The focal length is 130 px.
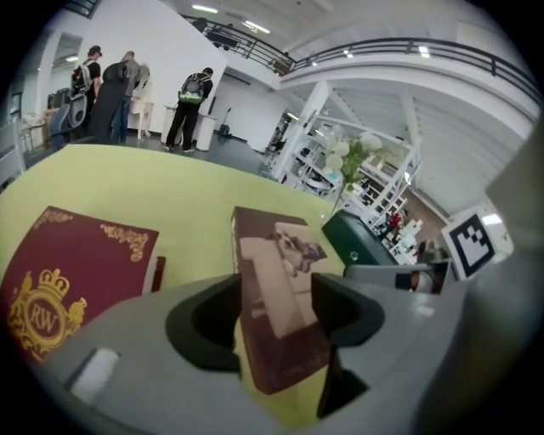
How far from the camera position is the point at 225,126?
4364 millimetres

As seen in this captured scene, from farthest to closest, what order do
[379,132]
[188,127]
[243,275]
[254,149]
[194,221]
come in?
[254,149] > [188,127] > [379,132] > [194,221] > [243,275]

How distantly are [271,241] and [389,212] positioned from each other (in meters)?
6.753

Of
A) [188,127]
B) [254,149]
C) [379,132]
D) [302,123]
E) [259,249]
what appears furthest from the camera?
[254,149]

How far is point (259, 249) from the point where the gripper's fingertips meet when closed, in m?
0.064

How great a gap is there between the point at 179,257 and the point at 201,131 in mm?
2861

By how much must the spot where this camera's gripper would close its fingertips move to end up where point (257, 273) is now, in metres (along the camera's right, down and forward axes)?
(-0.027, 0.018, 0.028)

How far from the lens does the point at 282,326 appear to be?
99 mm

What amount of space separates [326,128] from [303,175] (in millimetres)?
897

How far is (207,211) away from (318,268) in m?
0.218

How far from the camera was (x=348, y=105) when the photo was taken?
2.551 metres

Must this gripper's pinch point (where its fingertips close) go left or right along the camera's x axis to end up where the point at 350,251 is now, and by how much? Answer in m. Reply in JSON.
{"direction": "right", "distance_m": 0.175}

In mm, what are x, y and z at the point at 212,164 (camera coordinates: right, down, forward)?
(-200, -153, 383)

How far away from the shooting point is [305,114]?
2135 millimetres

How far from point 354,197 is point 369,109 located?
8.849 ft

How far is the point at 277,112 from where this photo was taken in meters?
4.795

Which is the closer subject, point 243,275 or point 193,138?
point 243,275

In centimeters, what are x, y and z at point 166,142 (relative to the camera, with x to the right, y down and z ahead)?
(-197.2, -126.9, 177.6)

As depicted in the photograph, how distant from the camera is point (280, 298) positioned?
0.124 meters

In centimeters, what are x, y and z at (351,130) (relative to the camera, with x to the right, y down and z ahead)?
(119.1, -123.2, 158.2)

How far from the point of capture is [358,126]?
1332 mm

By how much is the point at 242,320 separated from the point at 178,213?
0.620 ft

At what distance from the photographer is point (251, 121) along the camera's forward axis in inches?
186.53

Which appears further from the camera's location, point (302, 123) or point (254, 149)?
point (254, 149)

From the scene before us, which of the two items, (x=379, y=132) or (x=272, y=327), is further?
(x=379, y=132)

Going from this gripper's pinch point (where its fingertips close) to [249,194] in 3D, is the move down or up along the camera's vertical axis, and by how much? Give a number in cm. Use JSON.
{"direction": "up", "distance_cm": 10.0}

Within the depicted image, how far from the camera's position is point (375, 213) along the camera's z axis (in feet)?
4.623
